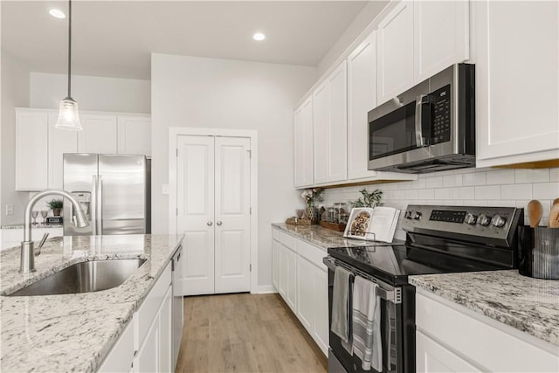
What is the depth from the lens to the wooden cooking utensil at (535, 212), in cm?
130.0
